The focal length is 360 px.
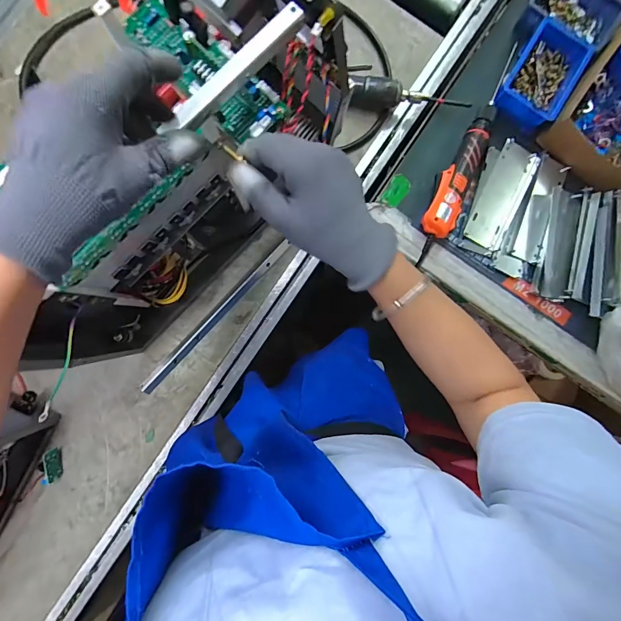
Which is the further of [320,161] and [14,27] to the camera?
[14,27]

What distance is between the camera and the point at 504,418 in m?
0.281

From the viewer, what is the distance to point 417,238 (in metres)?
0.594

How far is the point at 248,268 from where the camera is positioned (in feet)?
1.987

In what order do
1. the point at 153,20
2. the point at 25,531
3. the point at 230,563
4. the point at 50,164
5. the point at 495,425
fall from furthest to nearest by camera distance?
the point at 25,531 > the point at 153,20 > the point at 495,425 > the point at 230,563 > the point at 50,164

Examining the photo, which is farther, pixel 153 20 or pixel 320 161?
pixel 153 20

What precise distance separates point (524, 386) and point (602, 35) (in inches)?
26.75

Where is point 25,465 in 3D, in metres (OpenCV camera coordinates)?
(-0.446, 0.242, 0.560)

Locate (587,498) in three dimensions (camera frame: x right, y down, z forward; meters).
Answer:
(0.156, 0.106, 0.201)

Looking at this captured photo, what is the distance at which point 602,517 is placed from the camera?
0.609ft

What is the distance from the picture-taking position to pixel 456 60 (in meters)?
0.642

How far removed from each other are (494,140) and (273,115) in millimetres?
432

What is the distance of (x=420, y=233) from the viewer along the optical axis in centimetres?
59.4

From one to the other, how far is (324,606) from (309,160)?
10.44 inches

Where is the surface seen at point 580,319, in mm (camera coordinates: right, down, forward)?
(455, 16, 605)

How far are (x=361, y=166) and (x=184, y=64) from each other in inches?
13.46

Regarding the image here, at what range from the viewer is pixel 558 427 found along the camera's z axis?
257 millimetres

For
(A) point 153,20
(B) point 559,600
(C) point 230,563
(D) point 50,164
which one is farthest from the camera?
(A) point 153,20

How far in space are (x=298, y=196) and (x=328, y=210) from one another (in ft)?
0.081

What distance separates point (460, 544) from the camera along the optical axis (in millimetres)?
169

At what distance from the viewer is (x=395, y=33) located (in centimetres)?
64.3

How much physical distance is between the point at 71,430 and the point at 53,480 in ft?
0.248

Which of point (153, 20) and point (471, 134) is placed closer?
point (153, 20)
